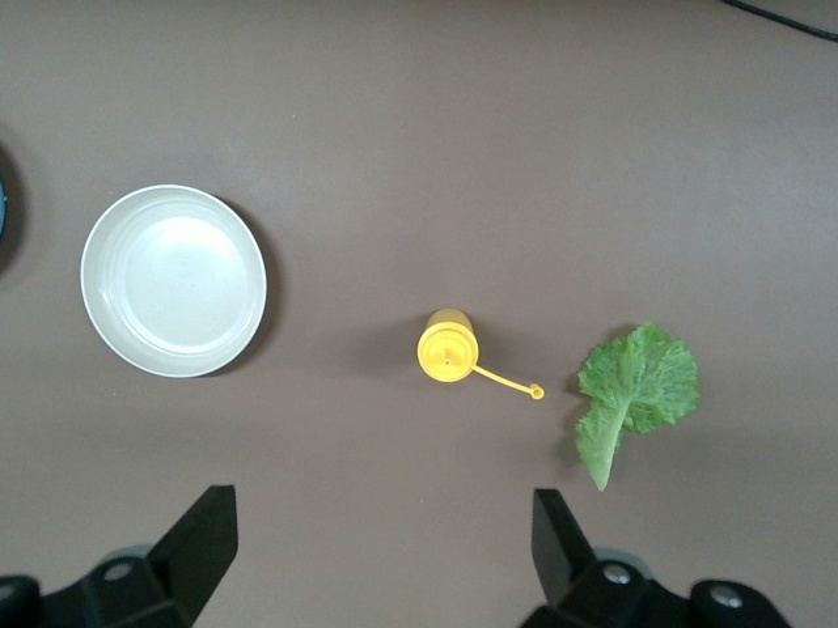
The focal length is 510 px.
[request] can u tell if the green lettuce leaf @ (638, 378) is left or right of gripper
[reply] right
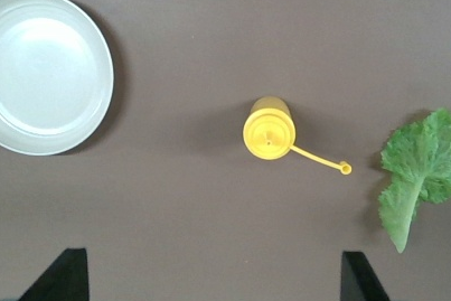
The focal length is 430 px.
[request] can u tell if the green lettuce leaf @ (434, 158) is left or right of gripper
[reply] right
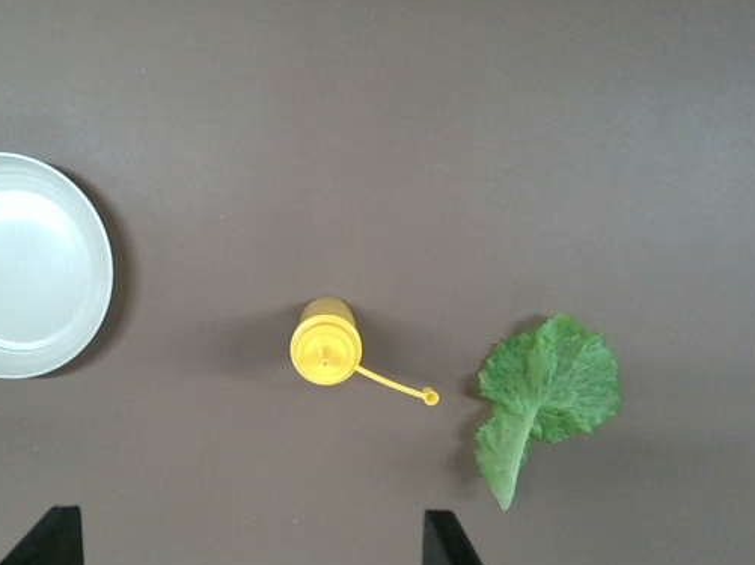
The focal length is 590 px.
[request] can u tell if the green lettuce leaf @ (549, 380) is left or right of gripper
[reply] right
